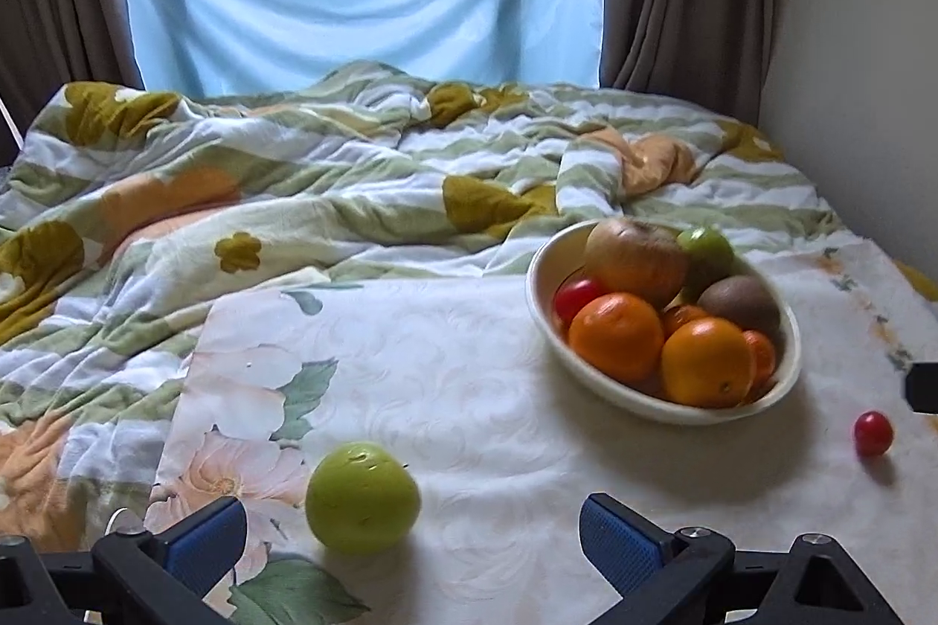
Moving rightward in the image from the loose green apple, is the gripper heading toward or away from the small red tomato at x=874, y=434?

toward

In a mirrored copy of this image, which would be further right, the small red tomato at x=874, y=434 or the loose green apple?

the loose green apple

